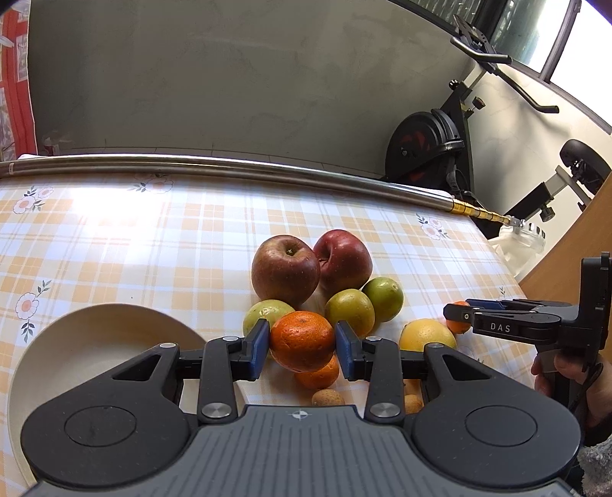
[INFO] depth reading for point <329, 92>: 120.2cm
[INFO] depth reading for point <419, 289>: 34.1cm
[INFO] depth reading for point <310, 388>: 22.4cm
